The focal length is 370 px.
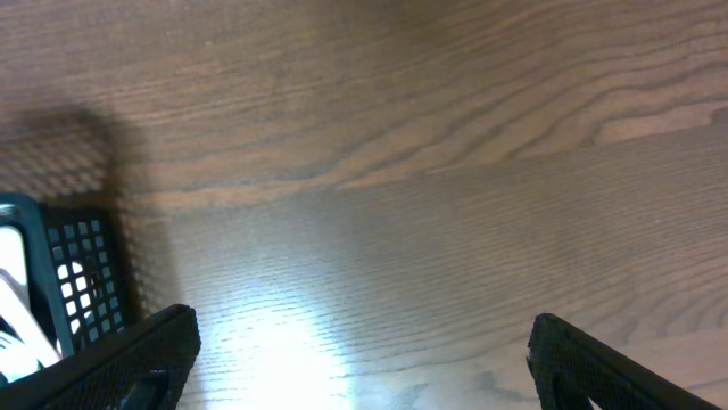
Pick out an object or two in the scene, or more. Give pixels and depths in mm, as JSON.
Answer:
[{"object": "black basket", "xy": [69, 285], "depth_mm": 238}]

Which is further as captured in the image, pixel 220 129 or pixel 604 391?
pixel 220 129

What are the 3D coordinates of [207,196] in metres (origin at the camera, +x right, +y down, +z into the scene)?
(-0.127, -0.006, 0.305)

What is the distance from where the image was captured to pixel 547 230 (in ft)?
1.03

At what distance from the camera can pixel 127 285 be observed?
0.31 metres

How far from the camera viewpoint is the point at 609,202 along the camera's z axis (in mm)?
314

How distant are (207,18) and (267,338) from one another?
26.8 cm

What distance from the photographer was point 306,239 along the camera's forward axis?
12.21 inches

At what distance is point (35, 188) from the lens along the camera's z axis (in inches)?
11.84

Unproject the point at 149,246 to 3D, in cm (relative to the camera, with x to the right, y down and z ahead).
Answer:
(-17.6, 3.6, 30.7)

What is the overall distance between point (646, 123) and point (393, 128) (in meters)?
0.22

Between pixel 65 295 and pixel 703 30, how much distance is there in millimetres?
519

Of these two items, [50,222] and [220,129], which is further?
[220,129]

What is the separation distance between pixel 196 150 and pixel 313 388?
0.741 ft

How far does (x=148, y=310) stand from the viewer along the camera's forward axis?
31.1cm

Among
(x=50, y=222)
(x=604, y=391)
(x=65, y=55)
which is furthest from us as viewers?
(x=65, y=55)

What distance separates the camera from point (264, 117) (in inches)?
11.85

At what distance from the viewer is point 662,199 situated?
31.6 centimetres
